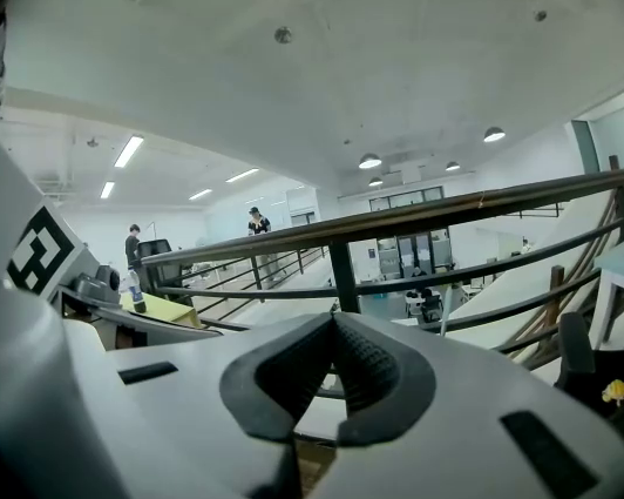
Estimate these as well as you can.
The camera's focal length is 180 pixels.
Taking depth into account, the point at x=221, y=92 and the point at x=462, y=272 are 2.83 m apart.
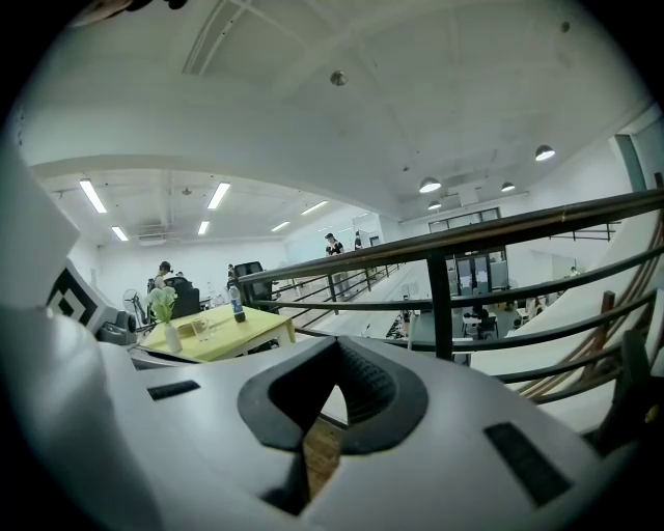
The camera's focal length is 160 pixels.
Taking depth into account, the point at x=468, y=309 and the point at x=410, y=179 are 4.89 m apart.
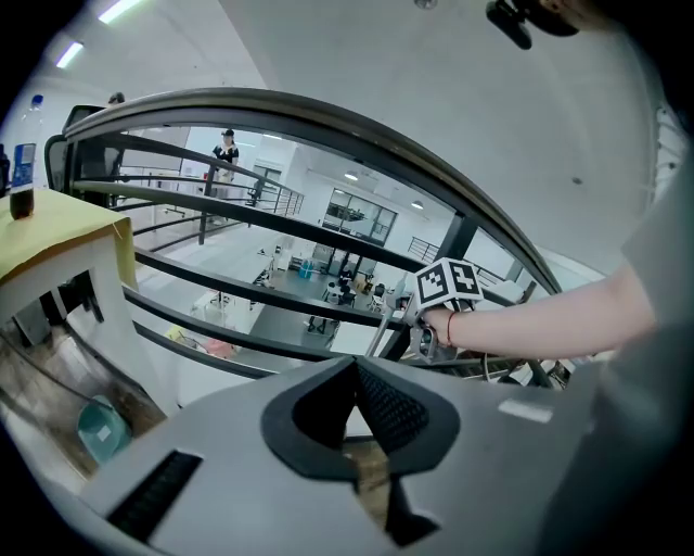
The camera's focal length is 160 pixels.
Taking depth into account, the point at x=428, y=341 and the point at x=428, y=278 are 0.11 m apart.
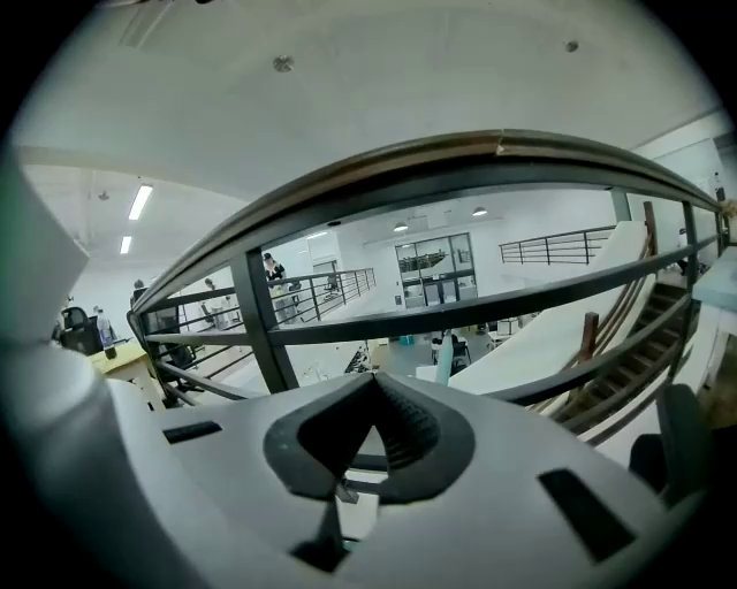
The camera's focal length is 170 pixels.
Taking depth into account, the point at x=493, y=299 and the point at x=326, y=170 are 0.29 m apart.
